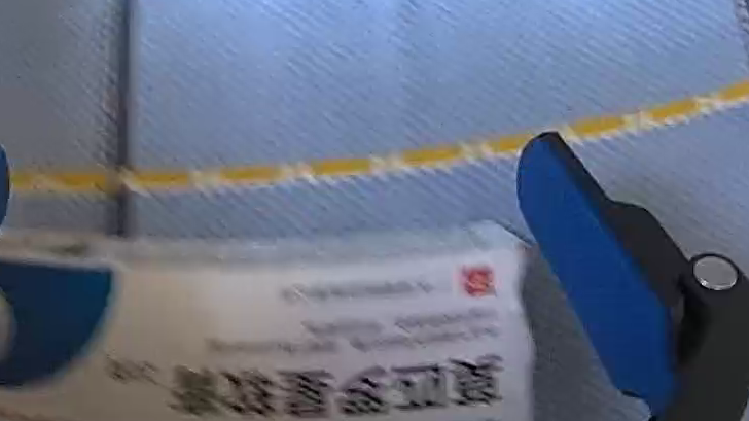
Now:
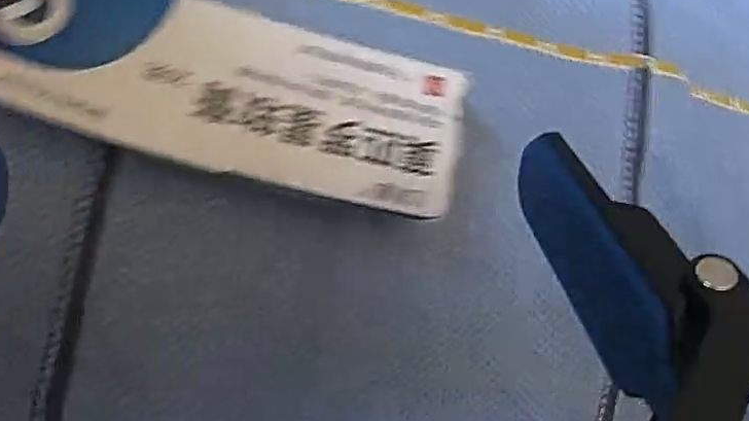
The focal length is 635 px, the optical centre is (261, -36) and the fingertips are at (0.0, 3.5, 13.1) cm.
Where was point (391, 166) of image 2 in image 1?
[441, 404]
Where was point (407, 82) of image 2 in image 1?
[439, 291]
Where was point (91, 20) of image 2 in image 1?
[34, 325]
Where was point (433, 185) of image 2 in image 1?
[506, 409]
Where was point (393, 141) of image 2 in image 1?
[437, 373]
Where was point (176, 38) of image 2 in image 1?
[129, 325]
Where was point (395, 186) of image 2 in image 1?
out of view
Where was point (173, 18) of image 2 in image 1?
[120, 299]
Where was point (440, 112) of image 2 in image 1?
[493, 314]
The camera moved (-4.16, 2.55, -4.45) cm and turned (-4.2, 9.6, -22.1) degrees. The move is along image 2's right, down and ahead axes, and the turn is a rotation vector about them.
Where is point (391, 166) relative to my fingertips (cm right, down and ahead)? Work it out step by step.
In image 1: (441, 404)
Lens distortion: noticeable, but triangulation still works here
Corrected for the turn = (441, 404) rotated by (4.2, -9.6, 22.1) degrees = (169, 348)
Parallax in x = 169 − 391 = -222 px
Pixels from centre = 169 − 261 = -92 px
Depth = (focal length × move right − pixels from centre × move ahead) / parallax = (635 × (-4.16) − (-92) × (-4.45)) / (-222) = (-2641.6 − 409.4) / (-222) = -3051 / (-222) = 13.7 cm
Right of the camera ≈ 3.0 cm
Down from the camera ≈ 4.6 cm
From the fingertips = (right, down, depth) − fingertips = (3.0, 4.6, 13.7) − (0.0, 3.5, 13.1) = (3.0, 1.1, 0.6) cm
Would closing now pinch that exact spot? maybe
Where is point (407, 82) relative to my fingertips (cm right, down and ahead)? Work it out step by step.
In image 1: (439, 291)
Lens distortion: noticeable, but triangulation still works here
Corrected for the turn = (439, 291) rotated by (4.2, -9.6, 22.1) degrees = (208, 251)
Parallax in x = 208 − 407 = -199 px
Pixels from centre = 208 − 261 = -53 px
Depth = (focal length × move right − pixels from centre × move ahead) / parallax = (635 × (-4.16) − (-53) × (-4.45)) / (-199) = (-2641.6 − 235.85) / (-199) = -2877.45 / (-199) = 14.5 cm
Right of the camera ≈ 3.5 cm
Down from the camera ≈ 2.8 cm
From the fingertips = (right, down, depth) − fingertips = (3.5, 2.8, 14.5) − (0.0, 3.5, 13.1) = (3.5, -0.7, 1.4) cm
Would closing now pinch that exact spot? no
